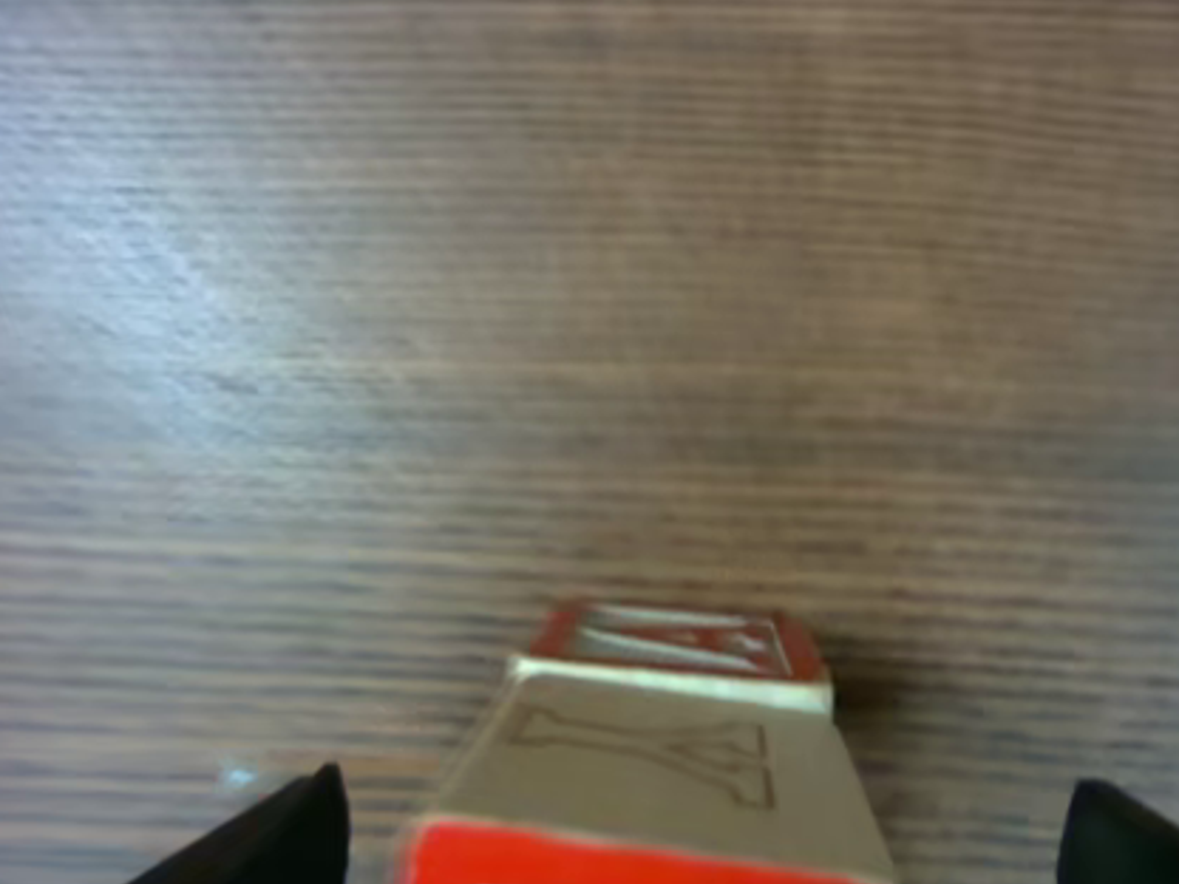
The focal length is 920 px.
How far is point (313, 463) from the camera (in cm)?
11.4
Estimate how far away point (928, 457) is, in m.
0.114
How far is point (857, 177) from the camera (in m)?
0.111
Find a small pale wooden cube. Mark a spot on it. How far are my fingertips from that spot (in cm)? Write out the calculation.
Where the fingertips would meet: pixel (700, 822), depth ~ 9.5 cm
Small pale wooden cube: pixel (726, 655), depth ~ 9.0 cm
Forward = object depth - fingertip depth = 9.0 - 9.5 = -0.5 cm
Right of the fingertips ~ 0.3 cm
Down from the fingertips ~ -1.8 cm
Total distance = sqrt(forward**2 + right**2 + down**2) = sqrt((-0.5)**2 + 0.3**2 + (-1.8)**2) = 1.9 cm
